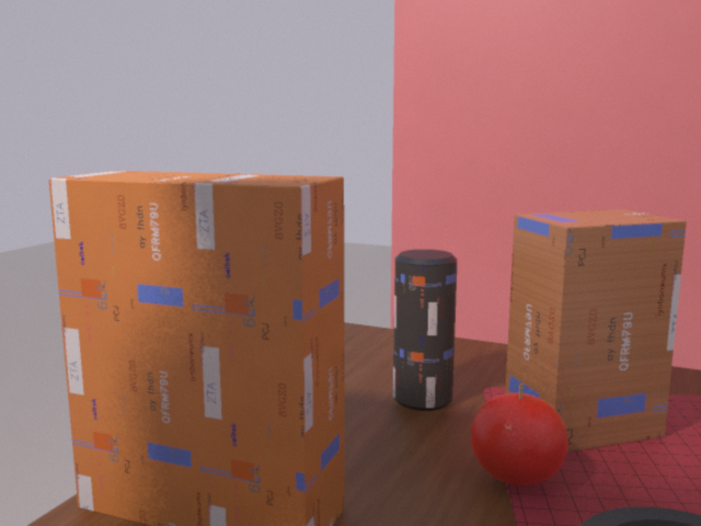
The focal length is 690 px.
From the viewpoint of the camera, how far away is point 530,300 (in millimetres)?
533

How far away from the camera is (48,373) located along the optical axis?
2672 mm

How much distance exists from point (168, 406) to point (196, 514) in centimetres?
6.9

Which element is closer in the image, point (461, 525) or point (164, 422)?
point (164, 422)

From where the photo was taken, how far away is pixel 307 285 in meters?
0.363

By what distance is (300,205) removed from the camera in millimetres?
348

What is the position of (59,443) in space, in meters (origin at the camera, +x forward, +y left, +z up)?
(2.095, 0.898, -0.556)

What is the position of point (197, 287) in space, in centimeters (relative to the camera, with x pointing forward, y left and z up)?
(37.9, 8.5, -1.4)

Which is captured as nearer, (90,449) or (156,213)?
(156,213)

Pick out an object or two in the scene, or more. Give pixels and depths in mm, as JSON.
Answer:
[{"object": "can", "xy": [424, 328], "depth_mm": 579}, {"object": "box", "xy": [204, 345], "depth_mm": 385}]

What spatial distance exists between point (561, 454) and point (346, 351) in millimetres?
327

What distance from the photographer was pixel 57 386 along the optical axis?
2.541 metres

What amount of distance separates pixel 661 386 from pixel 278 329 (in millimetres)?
330

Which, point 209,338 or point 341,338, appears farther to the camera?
point 341,338

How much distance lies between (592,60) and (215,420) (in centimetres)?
69.4

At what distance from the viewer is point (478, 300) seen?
0.983 metres

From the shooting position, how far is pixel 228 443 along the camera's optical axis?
0.393 m

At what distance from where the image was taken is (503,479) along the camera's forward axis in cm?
46.3
